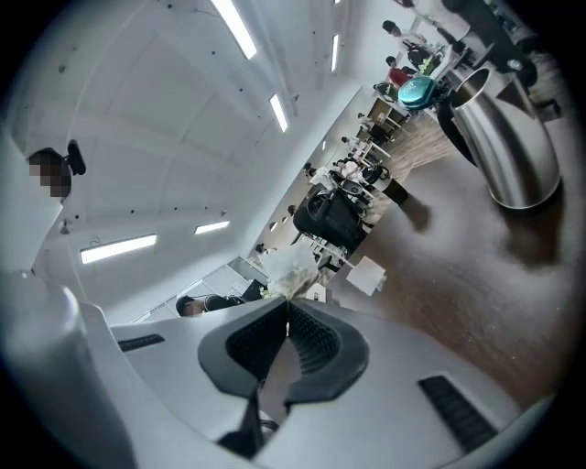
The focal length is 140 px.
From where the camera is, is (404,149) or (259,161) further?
(259,161)

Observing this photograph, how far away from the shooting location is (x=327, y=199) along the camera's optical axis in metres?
1.016

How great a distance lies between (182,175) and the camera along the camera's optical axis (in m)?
2.445

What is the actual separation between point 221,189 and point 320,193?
368.1 centimetres

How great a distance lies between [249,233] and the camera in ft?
15.720

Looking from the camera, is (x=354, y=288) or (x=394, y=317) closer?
(x=394, y=317)

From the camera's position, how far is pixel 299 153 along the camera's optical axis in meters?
4.193

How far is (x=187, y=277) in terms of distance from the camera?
277.1 cm

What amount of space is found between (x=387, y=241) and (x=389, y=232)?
4.7cm

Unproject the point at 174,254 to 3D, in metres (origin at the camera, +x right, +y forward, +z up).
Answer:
(-3.088, 3.004, -0.648)

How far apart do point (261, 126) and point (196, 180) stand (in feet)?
7.736

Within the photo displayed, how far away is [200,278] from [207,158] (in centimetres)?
292.5

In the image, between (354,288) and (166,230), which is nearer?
(354,288)

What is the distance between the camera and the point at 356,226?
1063mm

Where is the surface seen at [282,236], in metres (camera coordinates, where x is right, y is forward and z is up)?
(-0.322, 5.305, -0.268)

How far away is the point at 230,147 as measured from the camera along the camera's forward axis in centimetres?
308.5

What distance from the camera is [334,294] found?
56.9 cm

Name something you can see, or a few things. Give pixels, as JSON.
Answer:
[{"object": "tea bag", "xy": [295, 275]}]
